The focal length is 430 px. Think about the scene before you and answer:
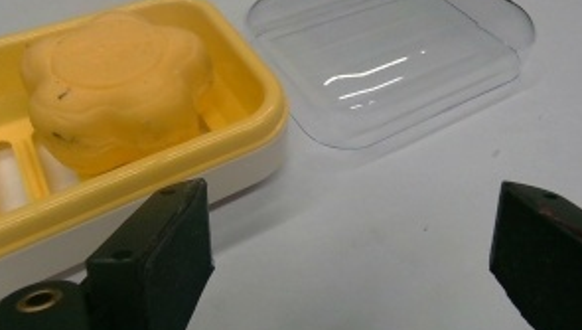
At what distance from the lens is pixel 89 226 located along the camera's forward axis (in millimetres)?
129

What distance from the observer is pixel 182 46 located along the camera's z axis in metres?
0.15

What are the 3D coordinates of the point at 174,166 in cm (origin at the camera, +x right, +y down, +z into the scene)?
(-3.6, 0.1, 13.3)

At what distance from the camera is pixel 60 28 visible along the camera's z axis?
173mm

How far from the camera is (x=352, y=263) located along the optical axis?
15.0cm

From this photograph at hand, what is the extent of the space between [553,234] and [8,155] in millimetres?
186

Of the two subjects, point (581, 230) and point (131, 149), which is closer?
point (581, 230)

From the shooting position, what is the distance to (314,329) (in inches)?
5.32

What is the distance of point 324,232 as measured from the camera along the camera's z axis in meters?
0.16

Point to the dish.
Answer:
(261, 109)

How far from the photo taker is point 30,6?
0.25m

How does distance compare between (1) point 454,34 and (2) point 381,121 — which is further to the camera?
(1) point 454,34

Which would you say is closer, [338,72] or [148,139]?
[148,139]

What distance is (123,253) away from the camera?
0.07 metres

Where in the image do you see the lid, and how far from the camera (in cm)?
(389,48), 22.9 cm

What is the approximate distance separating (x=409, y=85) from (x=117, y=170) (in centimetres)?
14.2

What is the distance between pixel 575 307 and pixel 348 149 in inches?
4.74

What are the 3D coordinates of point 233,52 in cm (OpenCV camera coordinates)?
(-2.2, -4.3, 16.9)

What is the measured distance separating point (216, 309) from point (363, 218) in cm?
6.3
